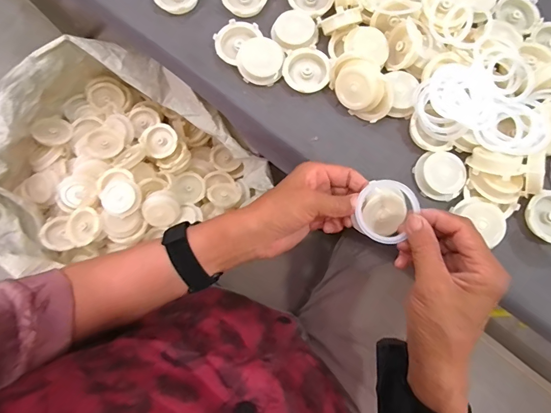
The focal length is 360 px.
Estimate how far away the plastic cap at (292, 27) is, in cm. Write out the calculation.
Edge pixels: (270, 30), (318, 30)
True size ≈ 5.9 cm
Apparent size = 318 - 270 = 48 px
Distance from the camera = focal length × true size / apparent size = 360 × 5.9 / 48 = 44.2 cm
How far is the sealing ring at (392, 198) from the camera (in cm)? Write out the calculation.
Edge pixels: (400, 182), (370, 239)
True size ≈ 5.8 cm
Apparent size = √((400 - 370)² + (239 - 182)²) = 64 px
Distance from the camera = focal length × true size / apparent size = 360 × 5.8 / 64 = 32.6 cm
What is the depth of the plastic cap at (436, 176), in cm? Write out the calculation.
Edge pixels: (413, 174), (466, 174)
True size ≈ 6.1 cm
Apparent size = 466 - 413 = 53 px
Distance from the camera = focal length × true size / apparent size = 360 × 6.1 / 53 = 41.4 cm
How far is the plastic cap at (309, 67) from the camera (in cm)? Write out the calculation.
Edge pixels: (281, 69), (330, 69)
True size ≈ 5.9 cm
Apparent size = 330 - 281 = 49 px
Distance from the camera = focal length × true size / apparent size = 360 × 5.9 / 49 = 43.3 cm
